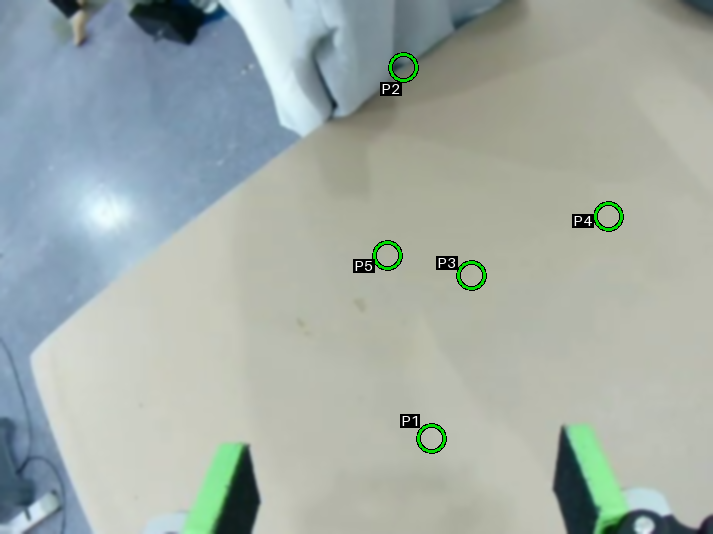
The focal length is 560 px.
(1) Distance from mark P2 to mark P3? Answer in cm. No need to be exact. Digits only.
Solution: 24
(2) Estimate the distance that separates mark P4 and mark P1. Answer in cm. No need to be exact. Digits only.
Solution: 25
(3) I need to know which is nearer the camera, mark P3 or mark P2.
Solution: mark P3
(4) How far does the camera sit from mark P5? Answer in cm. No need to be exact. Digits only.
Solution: 51
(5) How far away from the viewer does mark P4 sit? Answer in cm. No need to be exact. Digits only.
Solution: 46
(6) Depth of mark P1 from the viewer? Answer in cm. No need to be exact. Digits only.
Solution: 45
